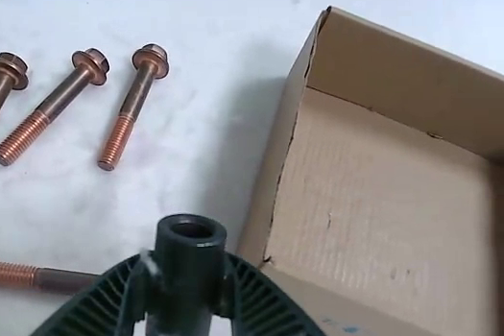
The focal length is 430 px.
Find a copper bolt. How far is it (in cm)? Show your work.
Pixel: (91, 63)
Edges: (10, 164), (101, 53)
Size in the image = √((101 - 10)² + (164 - 53)²) = 144 px
True size ≈ 7.5 cm
Distance from the camera = focal length × true size / size in the image = 430 × 7.5 / 144 = 22.4 cm
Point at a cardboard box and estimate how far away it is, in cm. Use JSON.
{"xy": [374, 222], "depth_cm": 23.3}
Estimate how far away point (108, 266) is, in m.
0.196
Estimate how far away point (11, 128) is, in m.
0.219
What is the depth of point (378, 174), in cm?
24.9
